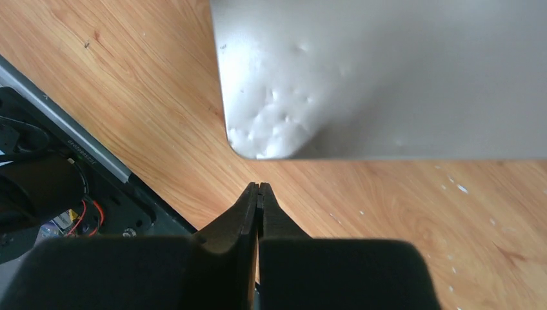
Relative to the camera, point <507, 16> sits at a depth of 0.11 metres.
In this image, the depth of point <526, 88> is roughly 0.12 metres.
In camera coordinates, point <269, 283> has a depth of 0.03 metres.
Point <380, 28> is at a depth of 0.13 metres.
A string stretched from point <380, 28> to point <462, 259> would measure 0.22 metres.
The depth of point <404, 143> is 0.14 metres.
